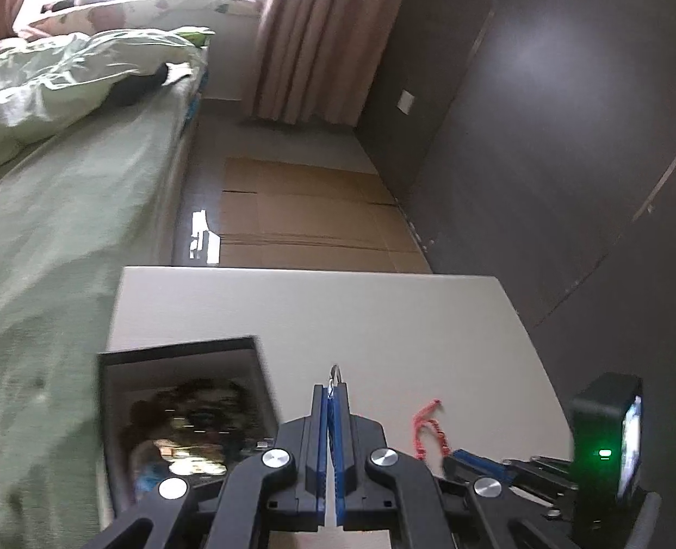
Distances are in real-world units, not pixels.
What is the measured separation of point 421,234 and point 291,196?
48.6 centimetres

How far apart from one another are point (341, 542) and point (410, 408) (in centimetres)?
12.6

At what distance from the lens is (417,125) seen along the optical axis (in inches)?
46.70

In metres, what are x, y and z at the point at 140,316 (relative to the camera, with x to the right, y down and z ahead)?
(-0.165, 0.032, 0.243)

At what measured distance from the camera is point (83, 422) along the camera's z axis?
0.171 meters

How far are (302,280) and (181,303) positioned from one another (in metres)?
0.116

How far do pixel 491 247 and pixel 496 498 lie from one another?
89.6 cm

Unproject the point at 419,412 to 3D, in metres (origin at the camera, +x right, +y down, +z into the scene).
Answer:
(0.070, 0.116, 0.261)

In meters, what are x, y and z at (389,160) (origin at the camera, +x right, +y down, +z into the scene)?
(0.223, -0.502, 1.392)

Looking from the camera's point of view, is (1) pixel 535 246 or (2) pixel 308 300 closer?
(2) pixel 308 300

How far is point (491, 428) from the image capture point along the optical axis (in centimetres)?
26.5

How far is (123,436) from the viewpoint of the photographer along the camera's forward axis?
15.5cm

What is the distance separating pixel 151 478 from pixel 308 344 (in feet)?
0.543

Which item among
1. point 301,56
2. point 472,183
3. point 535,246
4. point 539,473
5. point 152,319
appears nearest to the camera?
point 539,473

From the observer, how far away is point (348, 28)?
1225mm

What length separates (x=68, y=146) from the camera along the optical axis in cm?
37.4

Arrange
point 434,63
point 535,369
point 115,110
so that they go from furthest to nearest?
1. point 434,63
2. point 115,110
3. point 535,369

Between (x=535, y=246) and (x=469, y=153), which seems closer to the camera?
(x=535, y=246)

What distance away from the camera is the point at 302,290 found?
315 millimetres

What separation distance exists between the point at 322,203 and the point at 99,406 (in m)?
1.115

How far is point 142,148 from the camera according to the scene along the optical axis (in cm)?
42.4

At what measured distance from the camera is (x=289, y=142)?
1475 mm

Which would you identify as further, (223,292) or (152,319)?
(223,292)
